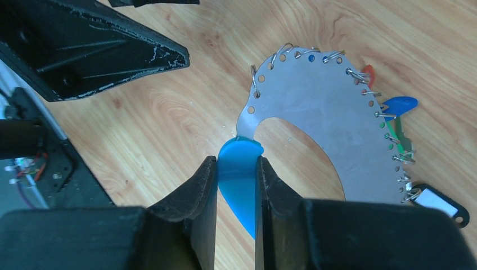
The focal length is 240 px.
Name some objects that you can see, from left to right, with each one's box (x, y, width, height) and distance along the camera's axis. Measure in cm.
1. gray metal curved plate: [237, 48, 169, 156], 15.0 cm
2. metal ring: [346, 68, 22, 16], 15.7 cm

